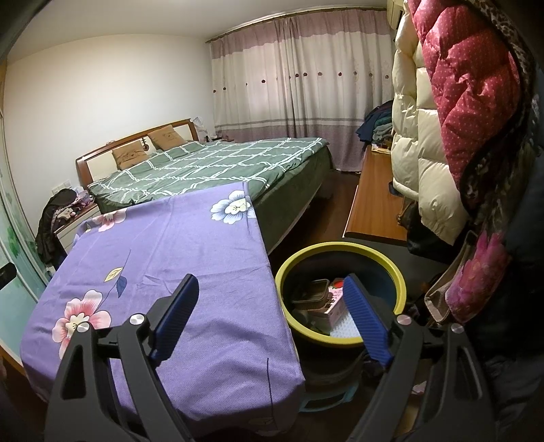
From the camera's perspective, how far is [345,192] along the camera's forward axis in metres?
2.354

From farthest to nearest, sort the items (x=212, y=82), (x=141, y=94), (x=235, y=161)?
(x=212, y=82)
(x=141, y=94)
(x=235, y=161)

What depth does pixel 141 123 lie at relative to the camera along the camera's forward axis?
7.313ft

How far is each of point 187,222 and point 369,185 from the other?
90.3 cm

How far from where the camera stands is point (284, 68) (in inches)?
98.09

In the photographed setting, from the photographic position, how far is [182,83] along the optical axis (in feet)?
8.481

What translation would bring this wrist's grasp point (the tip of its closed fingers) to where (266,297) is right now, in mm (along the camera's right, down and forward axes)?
(-6, 63, 134)

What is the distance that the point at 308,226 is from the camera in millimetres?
1821

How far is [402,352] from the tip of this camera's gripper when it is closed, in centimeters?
9.1

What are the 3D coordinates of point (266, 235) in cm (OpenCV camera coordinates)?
(-1.8, 7.2, 113.2)

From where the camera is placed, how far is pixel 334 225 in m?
1.805

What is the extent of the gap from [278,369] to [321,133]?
9.875 ft

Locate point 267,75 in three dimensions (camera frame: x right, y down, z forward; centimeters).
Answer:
(-3.1, -225.6, 264.7)

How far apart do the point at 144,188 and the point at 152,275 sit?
1382mm

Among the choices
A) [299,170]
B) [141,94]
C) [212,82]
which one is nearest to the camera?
[299,170]

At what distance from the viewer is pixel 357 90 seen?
2.223 metres

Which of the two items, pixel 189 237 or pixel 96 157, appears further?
pixel 96 157

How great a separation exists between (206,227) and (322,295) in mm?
284

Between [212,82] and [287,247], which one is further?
[212,82]

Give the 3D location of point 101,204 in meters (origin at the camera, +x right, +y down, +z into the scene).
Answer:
(-1.715, -0.183, 1.609)

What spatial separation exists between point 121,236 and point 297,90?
9.841 feet

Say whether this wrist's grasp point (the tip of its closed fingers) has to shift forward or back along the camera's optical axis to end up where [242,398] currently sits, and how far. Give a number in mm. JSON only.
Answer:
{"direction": "forward", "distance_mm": 22}

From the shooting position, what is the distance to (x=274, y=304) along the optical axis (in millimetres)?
251

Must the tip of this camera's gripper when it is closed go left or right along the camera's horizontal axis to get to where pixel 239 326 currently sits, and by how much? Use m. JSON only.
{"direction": "left", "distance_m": 0.038}

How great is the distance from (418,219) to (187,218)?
55.9 centimetres

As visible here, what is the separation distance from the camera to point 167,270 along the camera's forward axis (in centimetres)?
33.5
